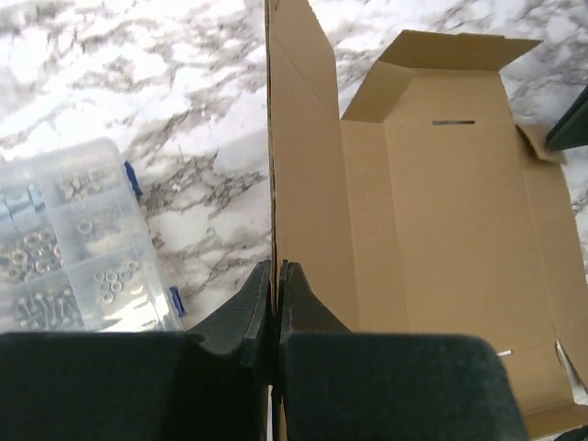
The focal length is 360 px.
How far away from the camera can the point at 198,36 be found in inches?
15.83

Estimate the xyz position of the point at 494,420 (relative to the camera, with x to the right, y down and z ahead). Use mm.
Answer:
(16, 16, 29)

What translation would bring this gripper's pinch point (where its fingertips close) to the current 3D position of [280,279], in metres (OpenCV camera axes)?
(0.001, 0.000, -0.028)

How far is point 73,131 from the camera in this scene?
0.354 metres

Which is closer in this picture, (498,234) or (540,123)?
(498,234)

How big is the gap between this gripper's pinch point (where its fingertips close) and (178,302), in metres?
0.189

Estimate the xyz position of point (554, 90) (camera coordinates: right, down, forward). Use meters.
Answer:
(0.349, -0.182, 0.483)

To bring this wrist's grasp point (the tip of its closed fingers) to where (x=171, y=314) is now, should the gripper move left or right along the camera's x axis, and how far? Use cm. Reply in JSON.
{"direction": "left", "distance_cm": 9.9}

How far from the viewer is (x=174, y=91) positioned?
0.382 m

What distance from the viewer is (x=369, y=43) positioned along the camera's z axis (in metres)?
0.443

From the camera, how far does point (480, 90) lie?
0.399 metres

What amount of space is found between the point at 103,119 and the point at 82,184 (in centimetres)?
7.7

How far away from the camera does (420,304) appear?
34.8 centimetres

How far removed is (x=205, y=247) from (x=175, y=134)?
0.404 ft

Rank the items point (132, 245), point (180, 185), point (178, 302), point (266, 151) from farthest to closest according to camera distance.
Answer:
point (266, 151)
point (180, 185)
point (132, 245)
point (178, 302)

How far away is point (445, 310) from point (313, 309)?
0.995ft

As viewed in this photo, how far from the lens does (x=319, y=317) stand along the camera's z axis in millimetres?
87

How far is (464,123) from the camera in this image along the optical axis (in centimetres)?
38.6

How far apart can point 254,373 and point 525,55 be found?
1.928ft

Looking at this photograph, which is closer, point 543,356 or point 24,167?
point 24,167

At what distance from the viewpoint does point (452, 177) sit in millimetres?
371

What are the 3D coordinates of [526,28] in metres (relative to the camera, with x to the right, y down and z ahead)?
(0.321, -0.274, 0.498)

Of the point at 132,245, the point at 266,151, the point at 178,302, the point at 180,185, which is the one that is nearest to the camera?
the point at 178,302

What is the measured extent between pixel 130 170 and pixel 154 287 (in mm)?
106

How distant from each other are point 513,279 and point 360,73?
28.8cm

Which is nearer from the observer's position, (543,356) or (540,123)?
(543,356)

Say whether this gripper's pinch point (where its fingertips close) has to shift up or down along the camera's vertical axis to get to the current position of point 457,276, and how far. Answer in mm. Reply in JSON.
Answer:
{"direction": "down", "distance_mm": 33}
